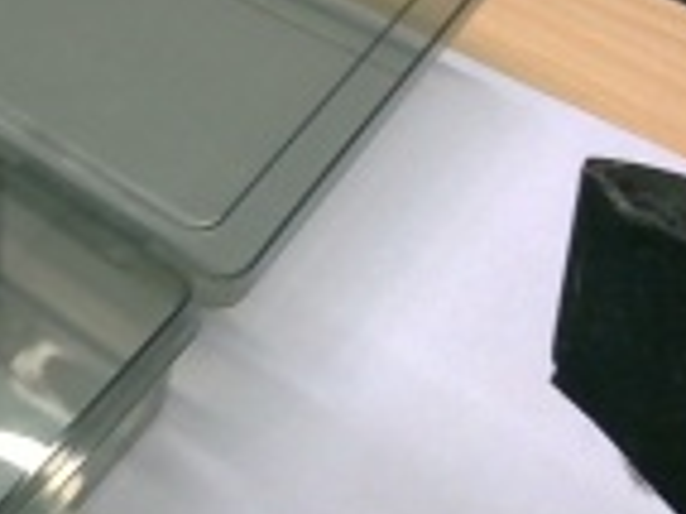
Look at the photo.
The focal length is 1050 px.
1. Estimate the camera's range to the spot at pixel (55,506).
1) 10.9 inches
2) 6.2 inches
2
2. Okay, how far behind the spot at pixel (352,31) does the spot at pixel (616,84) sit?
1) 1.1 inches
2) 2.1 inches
2
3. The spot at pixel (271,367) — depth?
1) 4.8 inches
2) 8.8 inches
2
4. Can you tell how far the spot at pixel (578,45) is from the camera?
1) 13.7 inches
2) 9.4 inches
1
